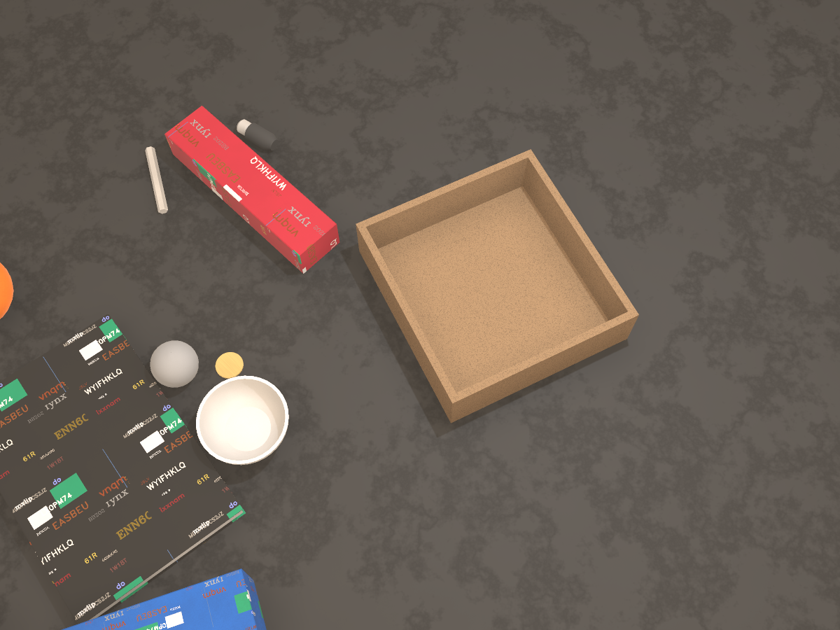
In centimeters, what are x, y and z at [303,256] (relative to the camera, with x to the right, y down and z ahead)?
(-11.0, -5.5, 89.1)

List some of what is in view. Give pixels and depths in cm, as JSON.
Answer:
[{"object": "coin", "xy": [229, 365], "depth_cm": 87.6}, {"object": "bin", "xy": [493, 283], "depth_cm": 90.9}]

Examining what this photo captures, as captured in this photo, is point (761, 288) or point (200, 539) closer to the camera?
point (200, 539)

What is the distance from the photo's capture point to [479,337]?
2.903 ft

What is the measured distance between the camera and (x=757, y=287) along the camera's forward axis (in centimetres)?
90.9

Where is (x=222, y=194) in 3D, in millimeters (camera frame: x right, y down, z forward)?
(-197, -120, 939)

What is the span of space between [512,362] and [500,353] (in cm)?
1.4

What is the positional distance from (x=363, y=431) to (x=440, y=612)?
0.171m

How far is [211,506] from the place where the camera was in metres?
0.806

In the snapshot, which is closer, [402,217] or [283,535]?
[283,535]

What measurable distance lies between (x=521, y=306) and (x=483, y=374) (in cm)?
7.8

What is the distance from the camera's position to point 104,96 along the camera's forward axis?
1008 millimetres

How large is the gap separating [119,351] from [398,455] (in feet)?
0.902

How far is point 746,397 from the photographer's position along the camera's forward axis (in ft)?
2.829

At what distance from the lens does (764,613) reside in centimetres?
78.3

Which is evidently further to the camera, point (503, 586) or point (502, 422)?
point (502, 422)

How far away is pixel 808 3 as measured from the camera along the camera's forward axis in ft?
3.467

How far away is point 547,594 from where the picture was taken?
79.0cm
